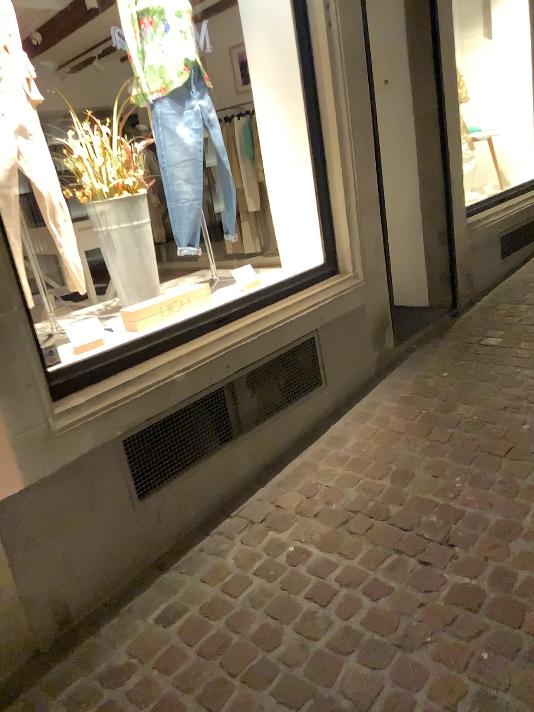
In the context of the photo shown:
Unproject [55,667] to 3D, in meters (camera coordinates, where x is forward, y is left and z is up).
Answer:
(1.76, 0.62, -0.95)

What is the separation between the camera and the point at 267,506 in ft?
7.49

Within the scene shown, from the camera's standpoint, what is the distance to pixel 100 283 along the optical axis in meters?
2.71

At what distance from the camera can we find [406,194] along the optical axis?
378 cm

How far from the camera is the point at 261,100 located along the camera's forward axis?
2.99 m

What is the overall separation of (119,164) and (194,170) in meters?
0.40

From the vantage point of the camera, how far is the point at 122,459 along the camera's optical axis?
78.8 inches

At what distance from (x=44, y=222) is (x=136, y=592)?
1450mm

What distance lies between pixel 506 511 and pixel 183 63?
2333 millimetres

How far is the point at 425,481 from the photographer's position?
7.31ft

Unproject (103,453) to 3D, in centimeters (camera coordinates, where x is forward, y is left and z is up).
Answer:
(194, 53, -35)

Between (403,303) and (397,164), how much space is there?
90 cm

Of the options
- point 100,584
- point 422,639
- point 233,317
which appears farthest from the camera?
point 233,317

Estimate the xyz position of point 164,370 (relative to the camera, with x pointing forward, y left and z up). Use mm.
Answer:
(2148, 369, -79)

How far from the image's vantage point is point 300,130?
2.91 meters

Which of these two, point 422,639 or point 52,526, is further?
point 52,526

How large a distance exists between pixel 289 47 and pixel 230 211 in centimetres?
82

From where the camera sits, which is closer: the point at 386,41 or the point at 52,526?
the point at 52,526

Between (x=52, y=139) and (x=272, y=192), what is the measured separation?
3.70 ft

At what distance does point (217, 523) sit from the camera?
7.44 ft

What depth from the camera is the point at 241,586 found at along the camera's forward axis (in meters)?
1.90

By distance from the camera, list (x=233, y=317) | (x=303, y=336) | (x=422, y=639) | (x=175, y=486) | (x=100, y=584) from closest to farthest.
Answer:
(x=422, y=639) < (x=100, y=584) < (x=175, y=486) < (x=233, y=317) < (x=303, y=336)

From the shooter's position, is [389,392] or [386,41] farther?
[386,41]
